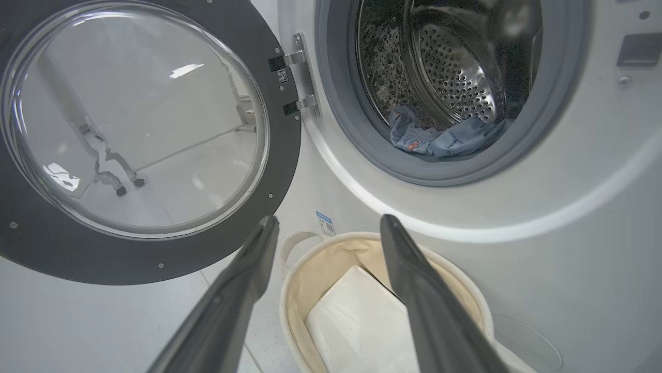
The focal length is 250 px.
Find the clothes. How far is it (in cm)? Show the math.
Location: (439, 142)
Endpoints: (391, 128), (491, 140)
Apparent size = sqrt((491 - 391)^2 + (140 - 128)^2) = 101 px
Real size: about 15.9 cm
Distance from the camera = focal length * real size / apparent size = 250 * 15.9 / 101 = 39.4 cm
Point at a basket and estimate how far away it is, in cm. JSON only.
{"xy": [315, 269], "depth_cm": 45.9}
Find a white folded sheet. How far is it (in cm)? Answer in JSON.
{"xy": [357, 320], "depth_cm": 44.0}
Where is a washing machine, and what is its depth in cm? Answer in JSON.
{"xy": [569, 233], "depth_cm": 24.3}
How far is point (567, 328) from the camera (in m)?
0.289
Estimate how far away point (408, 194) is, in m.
0.417
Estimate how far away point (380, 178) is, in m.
0.451
